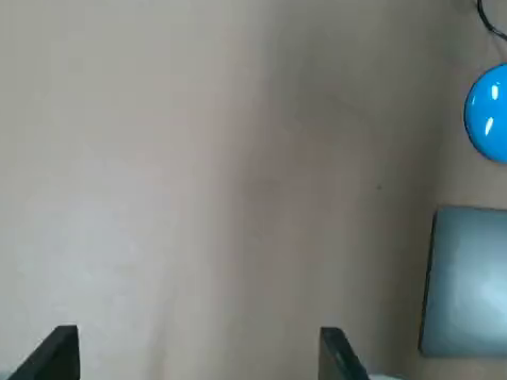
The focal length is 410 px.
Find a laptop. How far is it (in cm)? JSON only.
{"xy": [494, 270], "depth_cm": 58.6}
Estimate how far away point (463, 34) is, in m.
0.570
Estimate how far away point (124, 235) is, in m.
0.549
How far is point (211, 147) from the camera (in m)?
0.552
